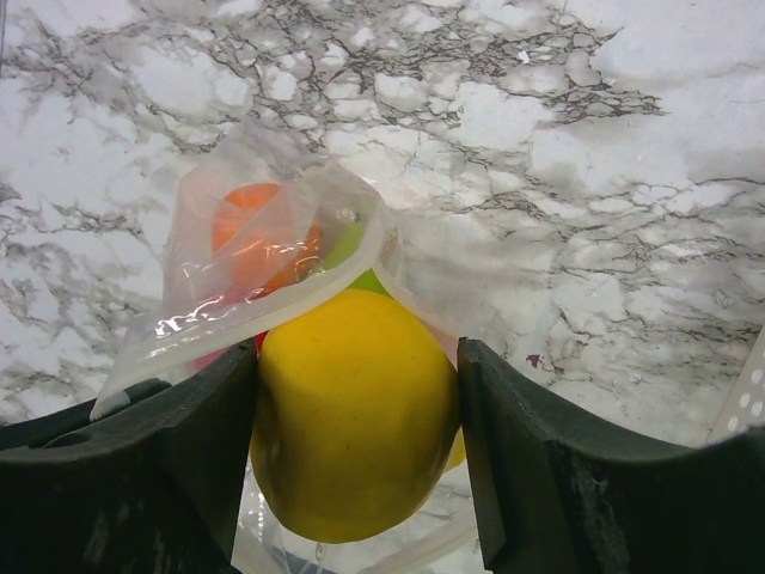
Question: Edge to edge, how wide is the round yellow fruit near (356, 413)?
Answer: 58 mm

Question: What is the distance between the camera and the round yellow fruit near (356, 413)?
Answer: 121 mm

